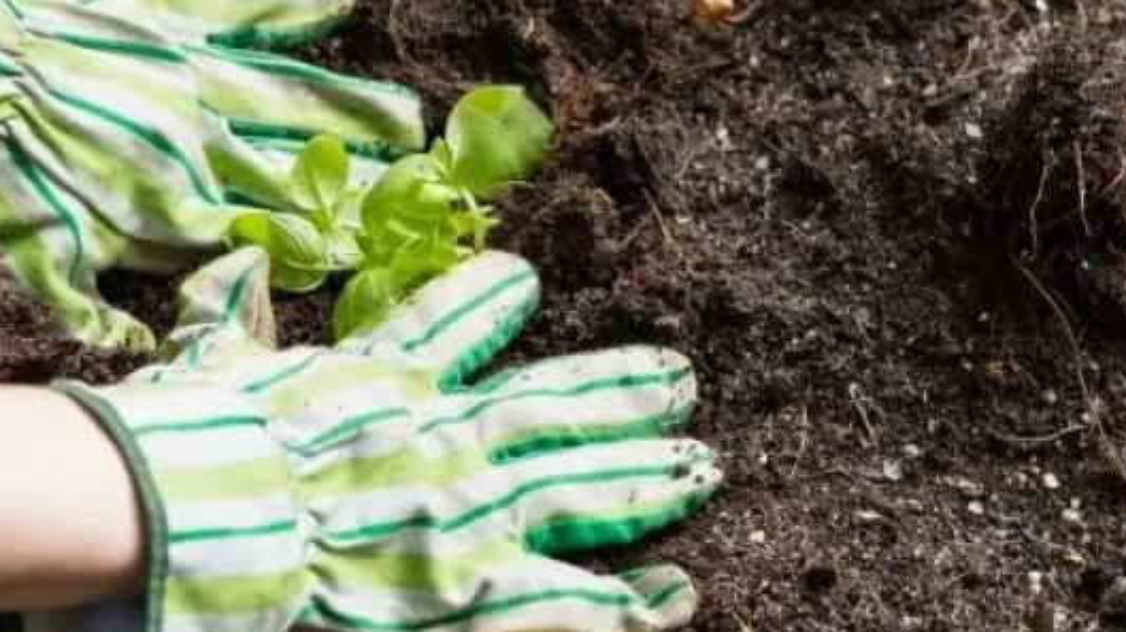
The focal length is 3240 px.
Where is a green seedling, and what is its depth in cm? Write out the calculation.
Position in the image: (399, 209)
Opposite edges: (271, 277), (552, 124)
Size in pixels = √((552 − 271)² + (277 − 124)²) = 320 px
Physical size ≈ 11.1 cm
Depth = focal length × physical size ÷ size in pixels = 3240 × 11.1 ÷ 320 = 112.4 cm
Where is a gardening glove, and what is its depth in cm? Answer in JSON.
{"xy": [54, 88], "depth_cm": 111.1}
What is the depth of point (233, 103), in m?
1.15
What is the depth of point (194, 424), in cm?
97.6
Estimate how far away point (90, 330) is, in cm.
110.1
